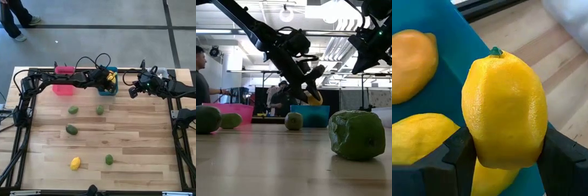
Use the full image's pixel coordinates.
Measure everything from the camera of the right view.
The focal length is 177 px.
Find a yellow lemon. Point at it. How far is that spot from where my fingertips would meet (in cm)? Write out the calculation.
Where the fingertips would meet: pixel (505, 130), depth ≈ 11.0 cm
Yellow lemon: pixel (504, 109), depth ≈ 7.7 cm
Ahead = object depth - fingertip depth = 7.7 - 11.0 = -3.3 cm
Right of the fingertips ≈ -0.3 cm
Down from the fingertips ≈ -1.5 cm
Straight-line distance = √(ahead² + right² + down²) = √((-3.3)² + (-0.3)² + (-1.5)²) = 3.6 cm
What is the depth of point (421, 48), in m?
0.15
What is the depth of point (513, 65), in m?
0.08
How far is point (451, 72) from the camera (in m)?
0.20
